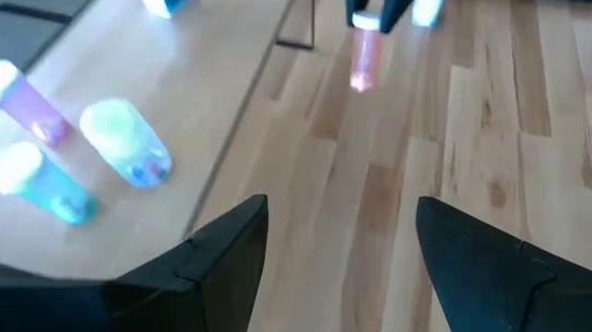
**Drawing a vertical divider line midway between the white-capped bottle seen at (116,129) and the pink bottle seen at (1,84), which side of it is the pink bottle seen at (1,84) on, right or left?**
Left

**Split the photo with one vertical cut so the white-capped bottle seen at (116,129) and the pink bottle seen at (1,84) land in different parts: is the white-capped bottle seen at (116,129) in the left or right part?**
Right

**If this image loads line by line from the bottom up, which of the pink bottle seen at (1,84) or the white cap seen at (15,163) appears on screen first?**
The white cap

